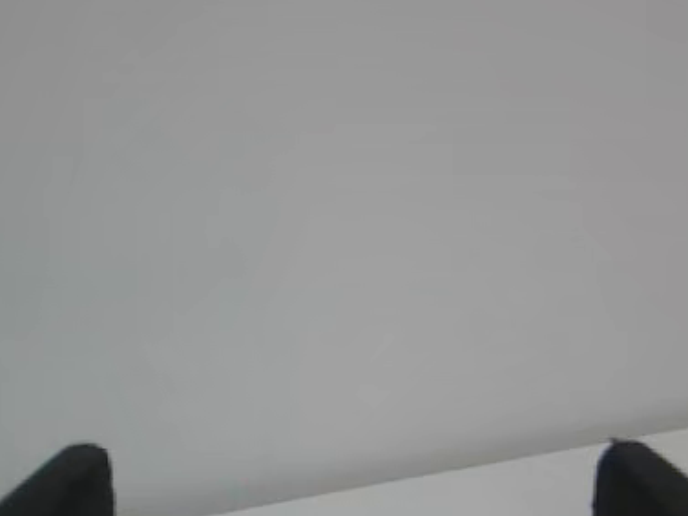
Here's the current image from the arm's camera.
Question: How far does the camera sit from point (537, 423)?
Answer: 69.0 cm

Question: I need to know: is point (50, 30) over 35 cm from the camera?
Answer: yes

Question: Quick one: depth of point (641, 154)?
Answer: 57.6 cm

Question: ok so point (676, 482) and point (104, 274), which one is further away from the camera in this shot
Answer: point (104, 274)

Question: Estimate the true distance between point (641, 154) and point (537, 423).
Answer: 22.9 cm

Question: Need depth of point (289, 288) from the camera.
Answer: 58.0 cm

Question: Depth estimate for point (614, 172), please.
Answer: 58.0 cm

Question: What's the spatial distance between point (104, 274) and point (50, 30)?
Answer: 15.2 cm

